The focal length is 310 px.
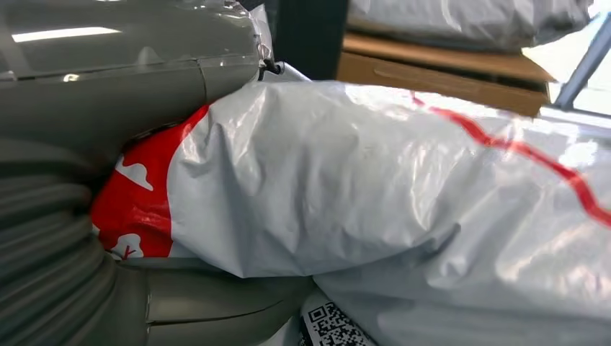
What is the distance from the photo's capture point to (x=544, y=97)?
0.246 metres

